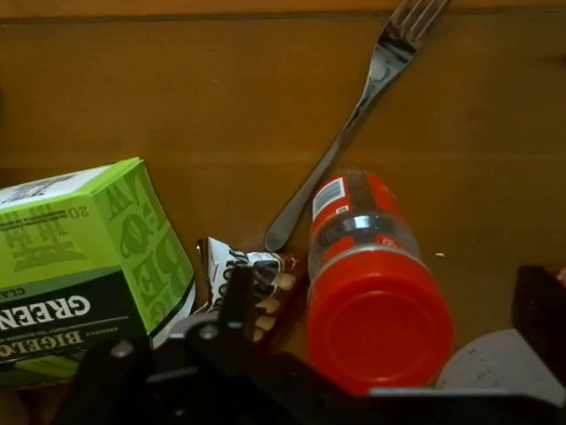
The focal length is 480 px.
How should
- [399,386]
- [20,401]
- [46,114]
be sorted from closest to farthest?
[399,386] → [46,114] → [20,401]

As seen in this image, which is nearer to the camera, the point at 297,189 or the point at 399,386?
the point at 399,386

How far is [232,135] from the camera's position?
11.75 inches

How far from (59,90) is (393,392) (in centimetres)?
27.4

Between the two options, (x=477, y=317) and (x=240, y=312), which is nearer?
(x=240, y=312)

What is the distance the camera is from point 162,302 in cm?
27.5

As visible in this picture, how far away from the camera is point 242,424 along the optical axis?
0.098 meters

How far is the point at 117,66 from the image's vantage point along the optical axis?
0.945ft

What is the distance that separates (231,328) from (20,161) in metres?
0.253

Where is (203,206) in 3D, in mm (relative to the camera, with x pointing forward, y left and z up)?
(316, 52, 4)

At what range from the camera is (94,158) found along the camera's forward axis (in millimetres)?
309

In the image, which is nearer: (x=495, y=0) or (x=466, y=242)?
(x=495, y=0)

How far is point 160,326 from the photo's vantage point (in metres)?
0.269

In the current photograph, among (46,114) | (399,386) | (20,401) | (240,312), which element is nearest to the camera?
(240,312)

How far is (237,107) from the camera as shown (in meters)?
0.292

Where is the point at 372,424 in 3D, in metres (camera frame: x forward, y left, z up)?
(0.076, -0.014, -0.033)

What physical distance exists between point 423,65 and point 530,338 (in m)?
0.177

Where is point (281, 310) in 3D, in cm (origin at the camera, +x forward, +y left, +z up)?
(30.5, 0.1, -6.2)

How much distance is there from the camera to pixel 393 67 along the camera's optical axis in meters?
0.273

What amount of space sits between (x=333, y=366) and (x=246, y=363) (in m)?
0.083

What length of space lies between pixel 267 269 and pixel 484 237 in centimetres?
13.9

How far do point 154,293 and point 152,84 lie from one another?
0.122 m

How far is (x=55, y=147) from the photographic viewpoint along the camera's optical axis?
307mm
